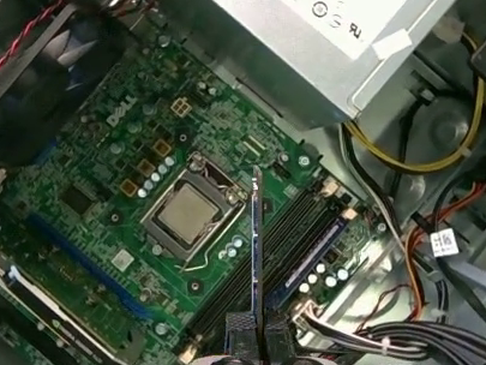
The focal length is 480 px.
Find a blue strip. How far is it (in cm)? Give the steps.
Pixel: (137, 309)
Opposite edges: (29, 214), (147, 317)
Size in the image = sqrt((147 - 29)^2 + (317 - 214)^2) = 157 px
Actual size: about 11.0 cm
Distance from the camera = focal length * actual size / size in the image = 480 * 11.0 / 157 = 33.6 cm
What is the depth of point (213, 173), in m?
0.34
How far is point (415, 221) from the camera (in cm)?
31.3
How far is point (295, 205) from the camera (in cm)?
33.4
